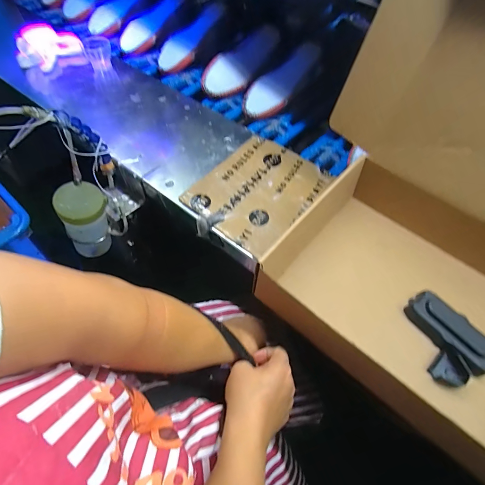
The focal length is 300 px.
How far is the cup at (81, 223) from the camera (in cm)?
53.9
